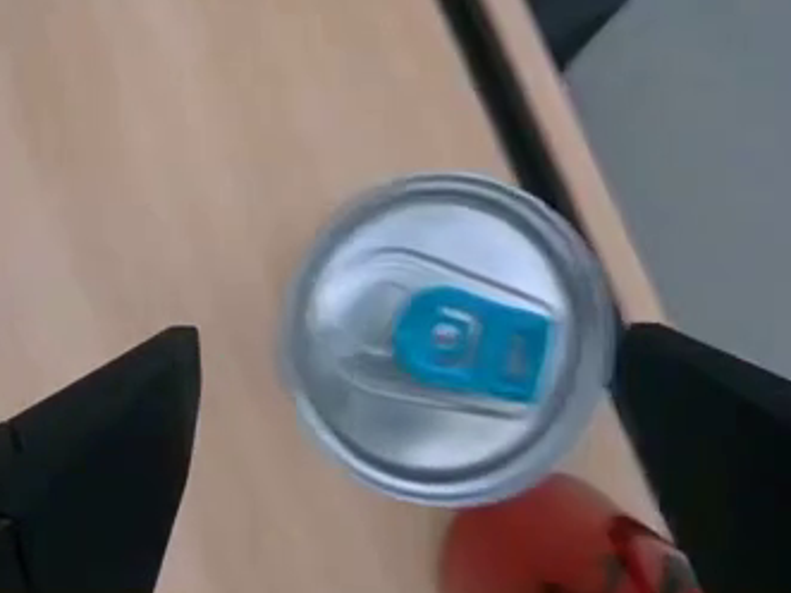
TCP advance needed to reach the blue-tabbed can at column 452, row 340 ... 1.2cm
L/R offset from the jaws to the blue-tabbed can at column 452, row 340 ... right by 0.6cm
